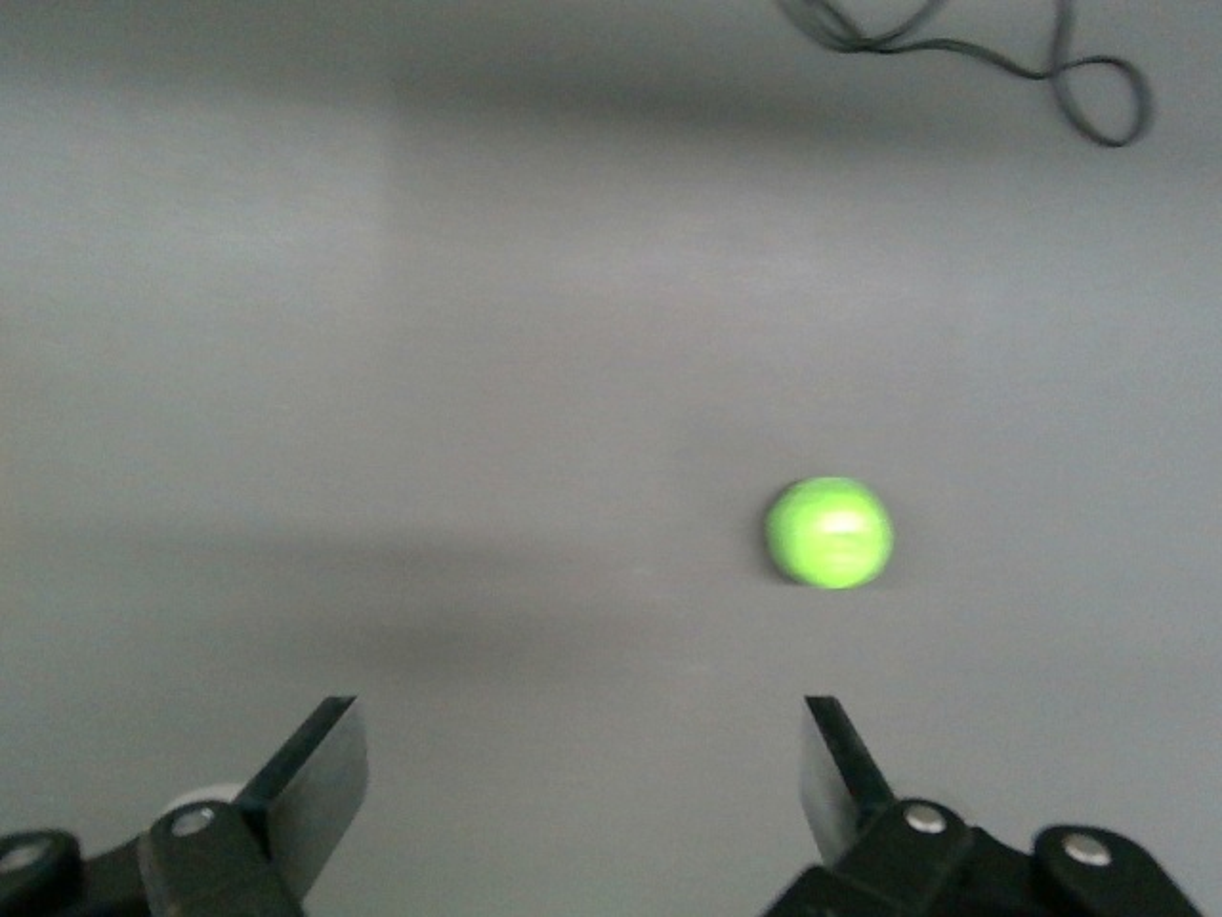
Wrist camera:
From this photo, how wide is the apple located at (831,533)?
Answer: Something like 8.4 cm.
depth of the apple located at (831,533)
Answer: Depth: 47.0 cm.
